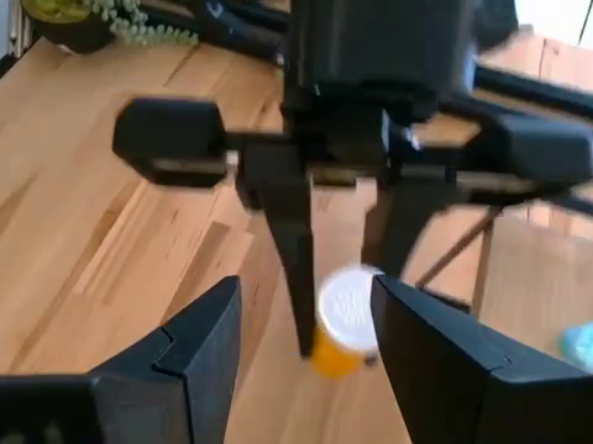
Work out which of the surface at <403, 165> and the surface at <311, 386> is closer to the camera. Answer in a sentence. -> Weighing the surface at <403, 165> against the surface at <311, 386> for camera distance, the nearer is the surface at <403, 165>.
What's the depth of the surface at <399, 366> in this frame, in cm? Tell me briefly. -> The surface at <399, 366> sits 8.9 cm from the camera.
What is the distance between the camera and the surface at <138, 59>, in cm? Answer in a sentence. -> The picture puts the surface at <138, 59> at a depth of 47.3 cm.
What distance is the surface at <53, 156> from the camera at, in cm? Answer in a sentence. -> The surface at <53, 156> lies at roughly 40.6 cm from the camera.
